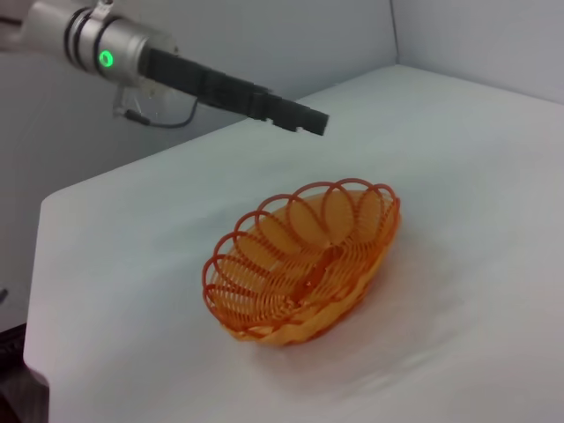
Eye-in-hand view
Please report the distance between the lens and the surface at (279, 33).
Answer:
The z-distance from the camera to the surface at (279, 33) is 33.5 inches.
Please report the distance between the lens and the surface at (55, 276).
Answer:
The z-distance from the camera to the surface at (55, 276) is 22.4 inches.
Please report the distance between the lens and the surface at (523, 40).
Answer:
The z-distance from the camera to the surface at (523, 40) is 24.3 inches.
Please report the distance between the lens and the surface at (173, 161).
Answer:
The z-distance from the camera to the surface at (173, 161) is 30.9 inches.
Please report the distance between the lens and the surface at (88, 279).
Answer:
The z-distance from the camera to the surface at (88, 279) is 21.3 inches.
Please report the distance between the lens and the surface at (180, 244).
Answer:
The z-distance from the camera to the surface at (180, 244) is 21.8 inches.
